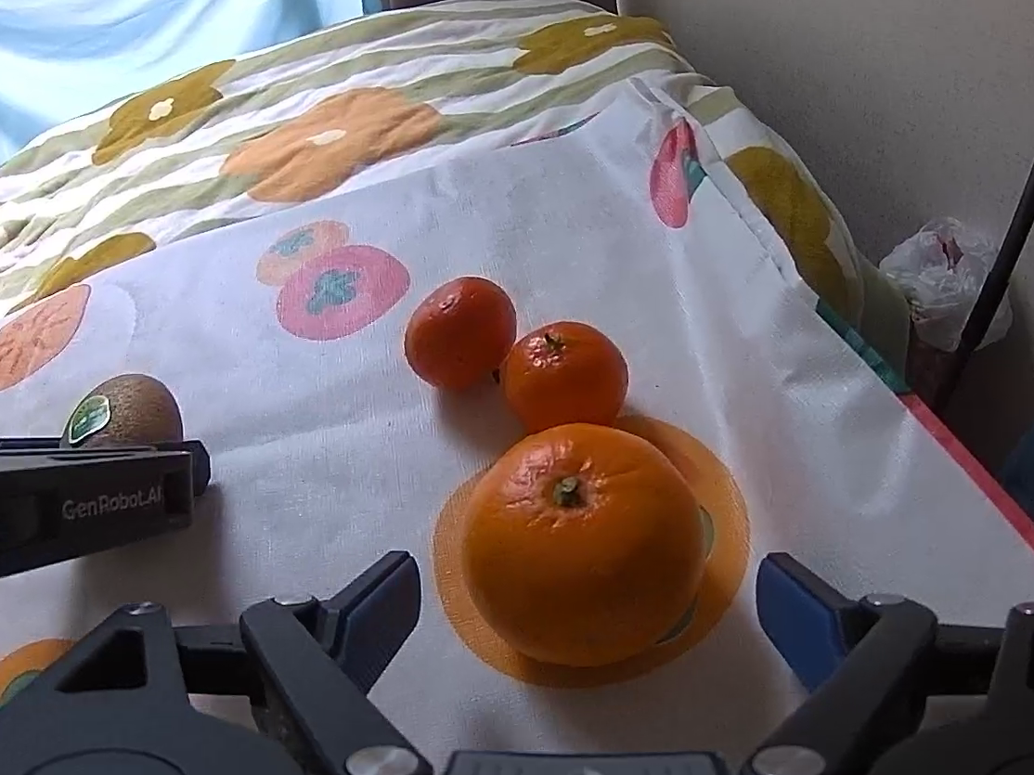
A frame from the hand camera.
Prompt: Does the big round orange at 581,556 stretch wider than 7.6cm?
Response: no

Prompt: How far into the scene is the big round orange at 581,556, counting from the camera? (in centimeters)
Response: 12.4cm

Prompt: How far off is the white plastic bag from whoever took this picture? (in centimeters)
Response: 67.1cm

